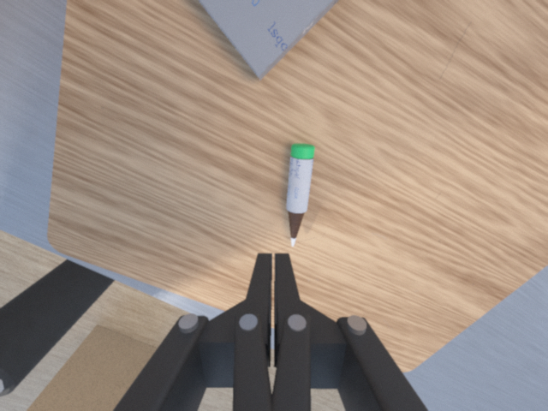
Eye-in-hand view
Query: Say which is more distant from the camera: pixel 217,5 or the marker at 299,185. Answer in JSON.
Result: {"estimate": "marker at 299,185"}
Query: From where this photo was taken, how far away is pixel 388,217? [mm] Answer in JSON.
Result: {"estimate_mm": 192}
Query: From the camera, how far is pixel 151,126? [mm] Answer in JSON.
Result: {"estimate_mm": 163}
Query: farther from camera: pixel 375,109 or pixel 400,312? Answer in JSON.
Result: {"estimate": "pixel 400,312"}
Query: Which is further off, pixel 375,127 or pixel 213,316? Answer in JSON.
Result: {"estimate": "pixel 213,316"}
Query: Report the point-to-point distance between the marker at 299,185 and pixel 217,5. [mm] Answer in JSON.
Result: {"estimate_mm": 113}
